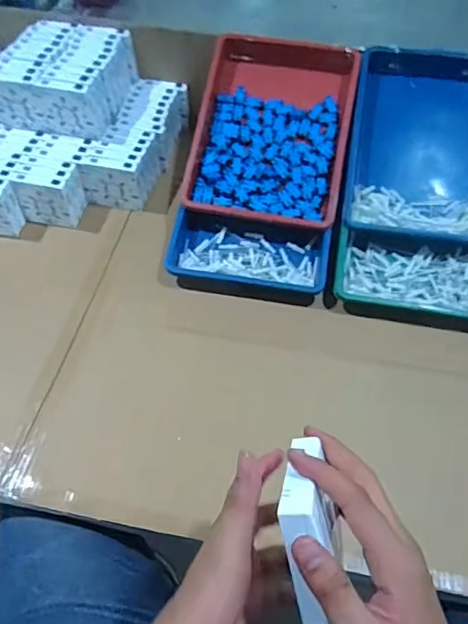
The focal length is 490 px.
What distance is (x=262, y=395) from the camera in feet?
2.068

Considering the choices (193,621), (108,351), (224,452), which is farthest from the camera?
(108,351)

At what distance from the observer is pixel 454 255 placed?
74.3cm

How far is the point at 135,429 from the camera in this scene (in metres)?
0.617

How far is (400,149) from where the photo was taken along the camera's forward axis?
78.8 centimetres

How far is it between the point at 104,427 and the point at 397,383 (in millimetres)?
380

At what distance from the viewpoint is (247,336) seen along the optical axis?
663 millimetres

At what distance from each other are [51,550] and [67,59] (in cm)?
73.2

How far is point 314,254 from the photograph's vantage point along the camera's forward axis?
752 mm

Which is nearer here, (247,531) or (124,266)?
(247,531)

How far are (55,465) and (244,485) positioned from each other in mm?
364

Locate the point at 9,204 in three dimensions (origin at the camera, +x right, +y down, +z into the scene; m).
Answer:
(-0.353, -0.169, 0.768)

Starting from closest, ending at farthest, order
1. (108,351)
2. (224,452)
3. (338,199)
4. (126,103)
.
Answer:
(224,452) < (108,351) < (338,199) < (126,103)

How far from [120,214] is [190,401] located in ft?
1.243

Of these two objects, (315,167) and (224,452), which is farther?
(315,167)

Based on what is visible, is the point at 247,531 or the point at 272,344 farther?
the point at 272,344

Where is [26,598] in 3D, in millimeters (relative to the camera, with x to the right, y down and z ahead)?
(-209, 288, 491)

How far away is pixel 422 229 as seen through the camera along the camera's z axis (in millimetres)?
725

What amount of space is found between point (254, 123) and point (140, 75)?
26.9cm

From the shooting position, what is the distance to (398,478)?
58.5cm

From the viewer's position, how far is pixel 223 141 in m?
0.792

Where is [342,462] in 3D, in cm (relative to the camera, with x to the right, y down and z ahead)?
(7.7, 10.7, 34.7)

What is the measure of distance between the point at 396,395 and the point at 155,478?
0.322m
